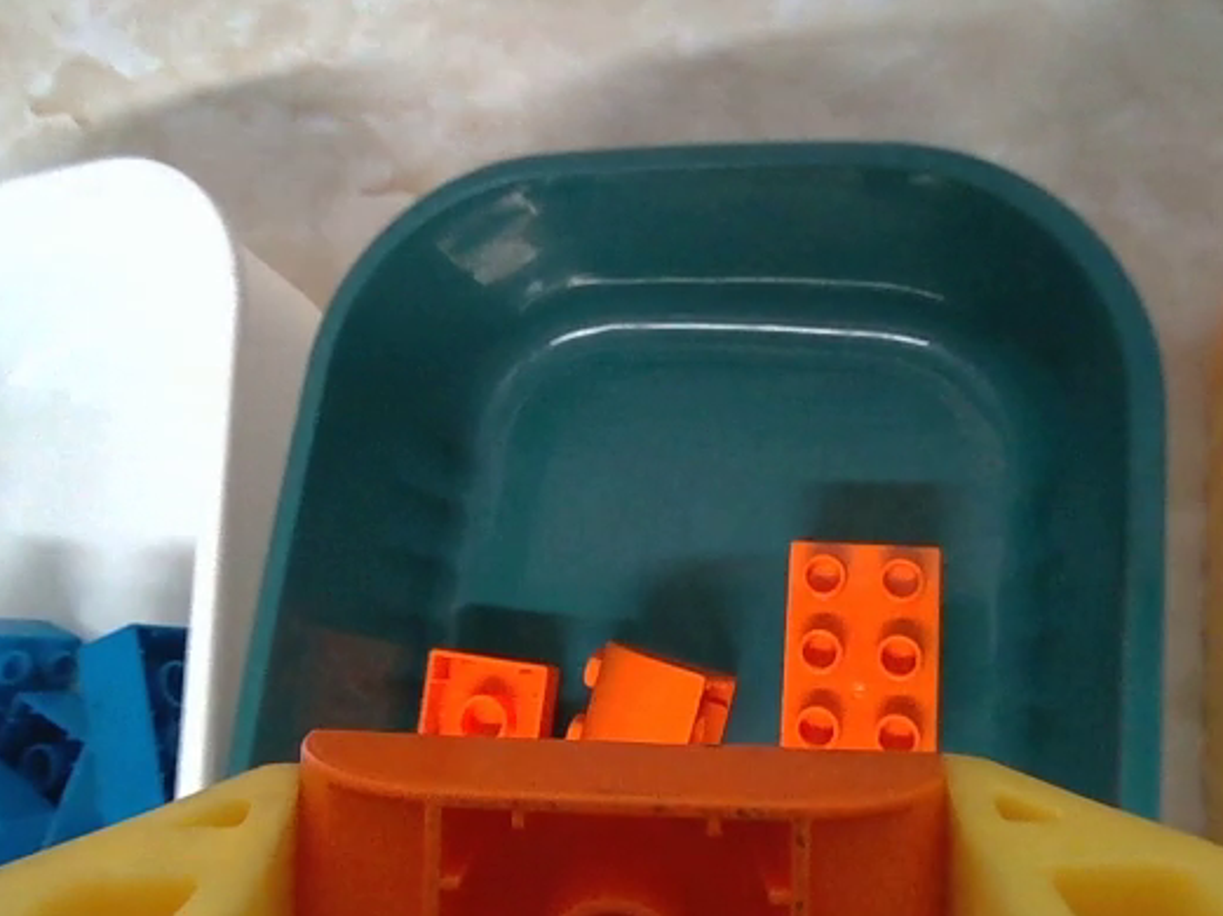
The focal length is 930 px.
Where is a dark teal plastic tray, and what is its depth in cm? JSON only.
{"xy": [609, 376], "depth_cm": 24.5}
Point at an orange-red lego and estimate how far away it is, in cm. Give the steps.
Location: (865, 602)
Edge pixels: (787, 644), (937, 649)
Size in the image = sqrt((937 - 787)^2 + (649 - 644)^2) = 150 px
Actual size ≈ 3.1 cm
Distance = focal length * actual size / size in the image = 930 * 3.1 / 150 = 19.2 cm
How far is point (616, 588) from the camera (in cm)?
23.5
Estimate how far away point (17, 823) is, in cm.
23.0
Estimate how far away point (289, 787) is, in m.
0.09
